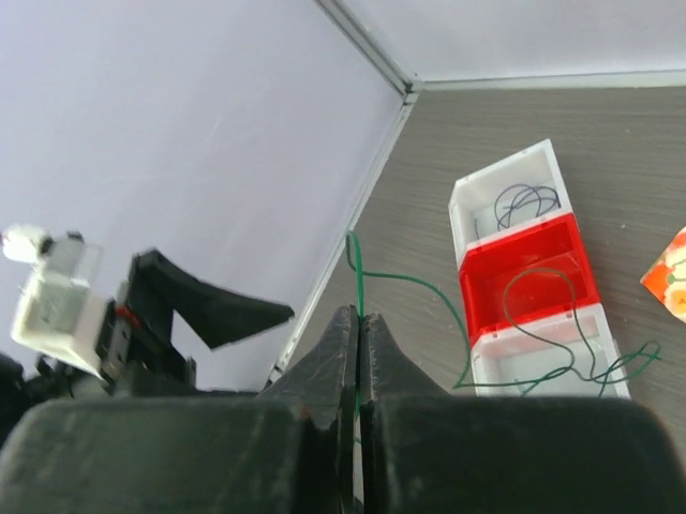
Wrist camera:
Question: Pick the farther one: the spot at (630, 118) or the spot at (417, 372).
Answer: the spot at (630, 118)

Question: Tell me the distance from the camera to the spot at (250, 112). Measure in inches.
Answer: approximately 32.2 in

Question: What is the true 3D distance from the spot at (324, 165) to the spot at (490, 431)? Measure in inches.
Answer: approximately 36.6 in

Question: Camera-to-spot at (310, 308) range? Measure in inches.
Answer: approximately 36.0 in

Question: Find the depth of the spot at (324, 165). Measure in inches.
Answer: approximately 37.0 in

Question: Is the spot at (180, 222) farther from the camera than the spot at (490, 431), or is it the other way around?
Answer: the spot at (180, 222)

